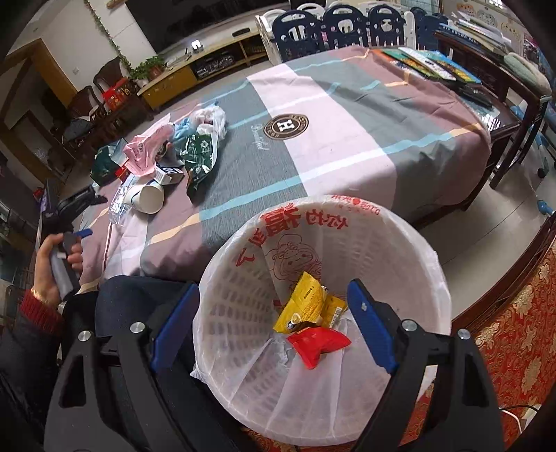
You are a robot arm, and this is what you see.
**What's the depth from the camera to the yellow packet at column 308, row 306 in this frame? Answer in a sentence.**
Relative to the camera, the yellow packet at column 308, row 306 sits at a depth of 29.7 cm.

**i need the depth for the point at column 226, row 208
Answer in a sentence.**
From where the picture was taken, the point at column 226, row 208 is about 29.7 cm away.

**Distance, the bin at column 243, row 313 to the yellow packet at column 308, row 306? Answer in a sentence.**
As the crow flies, the bin at column 243, row 313 to the yellow packet at column 308, row 306 is 9.5 cm.

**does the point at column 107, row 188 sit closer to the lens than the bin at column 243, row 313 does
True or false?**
false

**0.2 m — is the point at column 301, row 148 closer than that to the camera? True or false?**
false

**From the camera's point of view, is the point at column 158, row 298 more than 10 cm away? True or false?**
true

